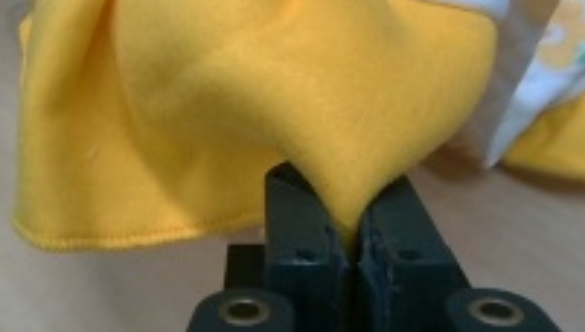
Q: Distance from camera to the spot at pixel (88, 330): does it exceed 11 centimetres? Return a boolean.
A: true
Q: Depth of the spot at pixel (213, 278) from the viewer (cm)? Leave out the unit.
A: 18.5
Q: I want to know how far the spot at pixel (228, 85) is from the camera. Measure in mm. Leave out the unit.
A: 91
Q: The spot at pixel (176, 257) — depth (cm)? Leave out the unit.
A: 19.1
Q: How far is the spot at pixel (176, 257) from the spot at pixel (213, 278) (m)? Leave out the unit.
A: 0.015
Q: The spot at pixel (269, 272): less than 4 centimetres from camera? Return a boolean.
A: false
